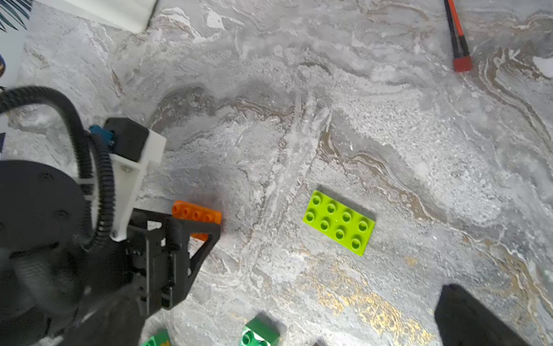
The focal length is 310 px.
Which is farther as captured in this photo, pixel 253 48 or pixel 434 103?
pixel 253 48

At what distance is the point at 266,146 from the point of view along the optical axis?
1.121ft

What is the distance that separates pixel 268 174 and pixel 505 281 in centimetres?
22.5

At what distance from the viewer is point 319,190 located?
1.025ft

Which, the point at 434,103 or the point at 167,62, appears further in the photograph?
the point at 167,62

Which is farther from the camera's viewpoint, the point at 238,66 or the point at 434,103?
the point at 238,66

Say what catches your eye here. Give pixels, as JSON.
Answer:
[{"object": "red cable", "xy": [450, 2]}]

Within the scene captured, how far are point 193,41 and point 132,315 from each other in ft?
1.22

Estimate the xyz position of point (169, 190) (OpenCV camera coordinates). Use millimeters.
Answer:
(-133, 17, 397)

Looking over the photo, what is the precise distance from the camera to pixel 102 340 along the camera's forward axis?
0.09 meters

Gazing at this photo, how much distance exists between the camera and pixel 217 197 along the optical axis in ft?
1.20

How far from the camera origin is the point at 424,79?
0.903 ft

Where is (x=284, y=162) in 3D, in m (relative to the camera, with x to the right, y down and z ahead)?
(0.009, -0.012, 0.331)

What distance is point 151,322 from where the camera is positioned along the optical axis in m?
0.39

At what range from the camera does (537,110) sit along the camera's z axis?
0.24 meters

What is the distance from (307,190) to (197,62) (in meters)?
0.22

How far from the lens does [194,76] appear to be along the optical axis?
396 millimetres

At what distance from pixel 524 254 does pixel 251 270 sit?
0.803 ft
